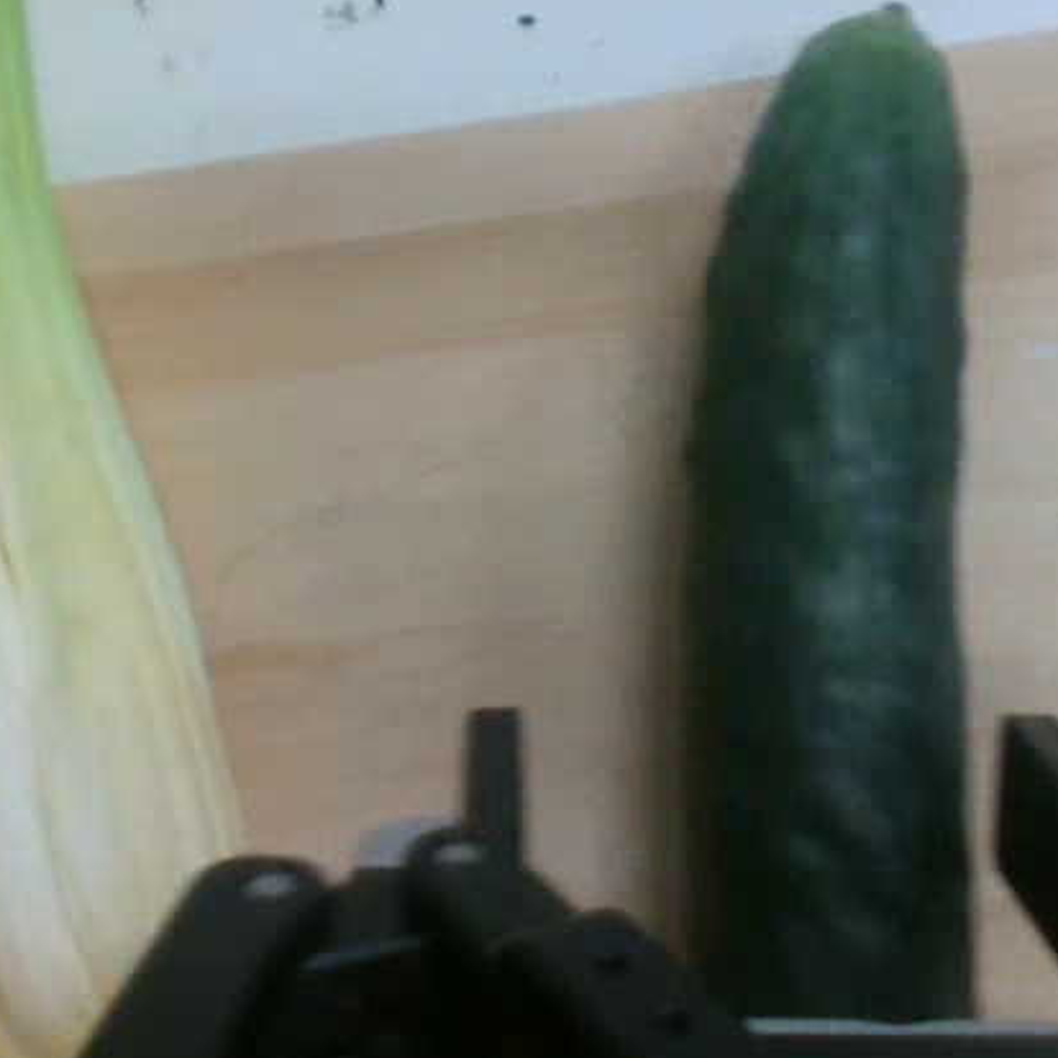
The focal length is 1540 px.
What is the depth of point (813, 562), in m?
0.199
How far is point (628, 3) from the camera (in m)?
0.297
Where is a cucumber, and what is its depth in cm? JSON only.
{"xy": [828, 885], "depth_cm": 18.4}
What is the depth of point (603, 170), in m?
0.274
